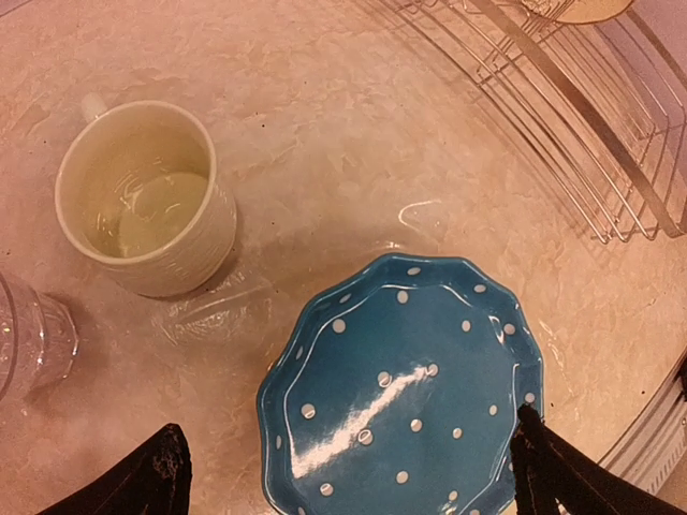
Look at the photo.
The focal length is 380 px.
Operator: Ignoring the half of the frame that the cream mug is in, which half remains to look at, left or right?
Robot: right
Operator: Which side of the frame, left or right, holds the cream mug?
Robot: left
